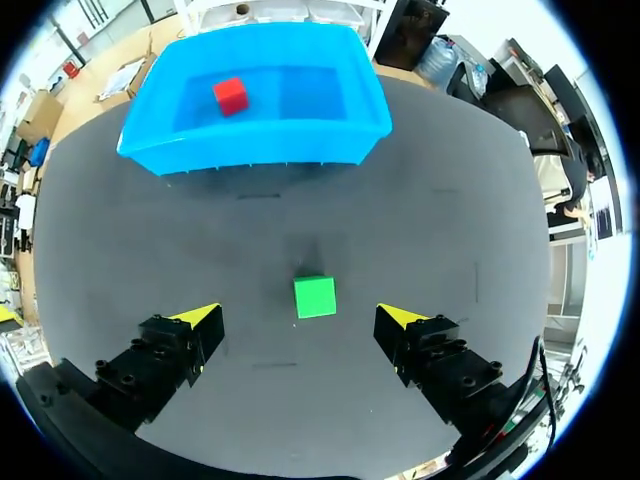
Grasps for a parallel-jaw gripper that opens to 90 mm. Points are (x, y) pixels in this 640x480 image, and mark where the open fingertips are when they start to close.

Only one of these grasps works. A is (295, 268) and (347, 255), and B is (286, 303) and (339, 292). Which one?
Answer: B

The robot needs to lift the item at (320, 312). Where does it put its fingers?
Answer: [[281, 295], [343, 290]]

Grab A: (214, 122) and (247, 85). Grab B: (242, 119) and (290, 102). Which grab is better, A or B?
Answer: A

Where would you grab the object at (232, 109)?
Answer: [[210, 111], [255, 93]]

